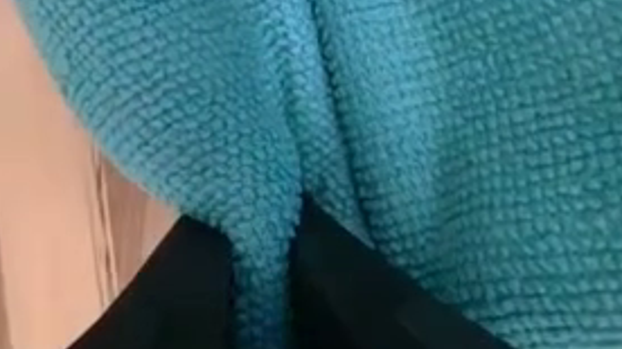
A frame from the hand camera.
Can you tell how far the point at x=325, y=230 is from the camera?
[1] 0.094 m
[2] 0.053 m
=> 1
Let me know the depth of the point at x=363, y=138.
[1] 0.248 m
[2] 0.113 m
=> 2
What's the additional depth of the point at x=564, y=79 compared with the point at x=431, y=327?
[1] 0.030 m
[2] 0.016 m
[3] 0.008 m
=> 1
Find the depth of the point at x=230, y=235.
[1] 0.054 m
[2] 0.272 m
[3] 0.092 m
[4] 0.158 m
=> 3
